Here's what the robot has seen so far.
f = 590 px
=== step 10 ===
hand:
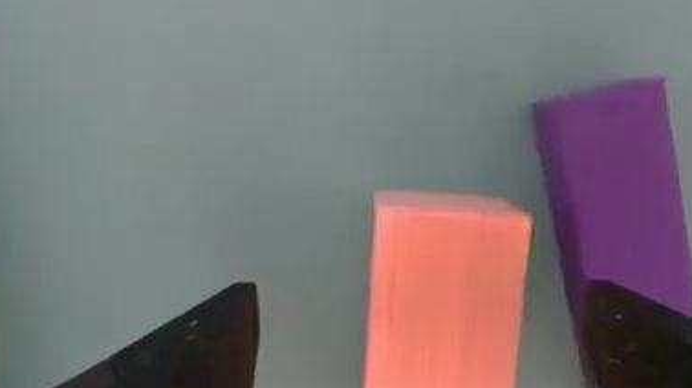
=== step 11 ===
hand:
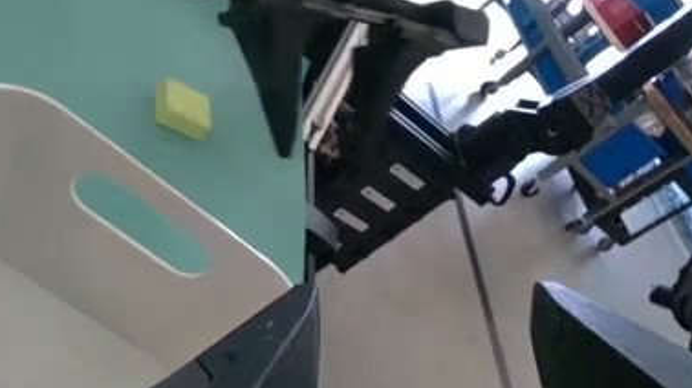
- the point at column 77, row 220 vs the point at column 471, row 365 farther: point at column 471, row 365
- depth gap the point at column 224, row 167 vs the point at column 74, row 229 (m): 0.150
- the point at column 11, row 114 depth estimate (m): 0.197
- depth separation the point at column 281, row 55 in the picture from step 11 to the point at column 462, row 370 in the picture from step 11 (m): 1.685
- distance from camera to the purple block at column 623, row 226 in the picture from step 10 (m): 0.116
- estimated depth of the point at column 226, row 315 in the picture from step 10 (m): 0.090
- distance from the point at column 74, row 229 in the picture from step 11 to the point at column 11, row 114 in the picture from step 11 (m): 0.051
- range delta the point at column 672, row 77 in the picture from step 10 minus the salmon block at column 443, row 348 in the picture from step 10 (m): 0.023
